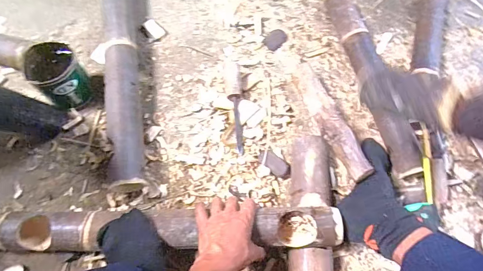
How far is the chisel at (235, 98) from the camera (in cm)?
69.6
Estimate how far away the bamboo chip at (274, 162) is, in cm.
66.3
